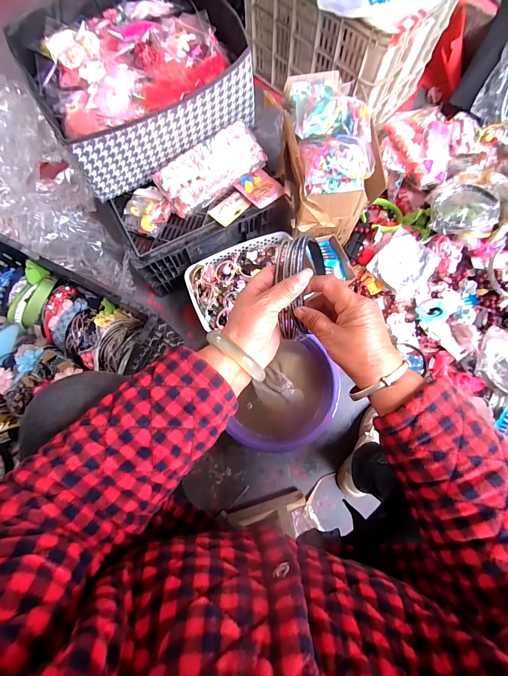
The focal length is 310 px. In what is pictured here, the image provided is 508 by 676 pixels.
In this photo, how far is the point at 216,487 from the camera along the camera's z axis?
73.9cm

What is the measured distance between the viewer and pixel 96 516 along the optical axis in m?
0.245

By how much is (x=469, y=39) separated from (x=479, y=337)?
915 mm

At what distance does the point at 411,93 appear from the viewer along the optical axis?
1018mm

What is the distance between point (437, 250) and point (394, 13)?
21.26 inches

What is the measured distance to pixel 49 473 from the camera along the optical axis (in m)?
0.241

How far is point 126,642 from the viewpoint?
177mm

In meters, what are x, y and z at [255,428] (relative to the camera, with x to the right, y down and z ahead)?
(0.004, 0.215, 0.723)

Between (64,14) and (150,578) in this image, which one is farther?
(64,14)

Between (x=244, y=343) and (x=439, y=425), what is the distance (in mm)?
182

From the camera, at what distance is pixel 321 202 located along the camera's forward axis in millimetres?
647

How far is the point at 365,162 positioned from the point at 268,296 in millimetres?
485

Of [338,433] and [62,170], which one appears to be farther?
[62,170]

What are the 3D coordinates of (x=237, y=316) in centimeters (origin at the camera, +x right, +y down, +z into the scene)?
(-1.7, -2.2, 30.4)

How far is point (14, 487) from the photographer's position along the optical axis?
0.234 metres

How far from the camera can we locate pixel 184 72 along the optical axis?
23.25 inches

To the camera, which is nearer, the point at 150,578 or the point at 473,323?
the point at 150,578

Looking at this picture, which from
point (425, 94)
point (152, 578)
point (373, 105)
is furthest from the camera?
point (425, 94)

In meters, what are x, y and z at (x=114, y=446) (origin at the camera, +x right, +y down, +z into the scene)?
(-0.116, 0.091, 0.255)

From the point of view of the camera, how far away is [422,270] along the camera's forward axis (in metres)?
0.811

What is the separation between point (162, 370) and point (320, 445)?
589mm

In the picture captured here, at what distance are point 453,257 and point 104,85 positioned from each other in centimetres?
88.4

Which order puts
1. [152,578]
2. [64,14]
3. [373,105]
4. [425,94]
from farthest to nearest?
[425,94] → [373,105] → [64,14] → [152,578]
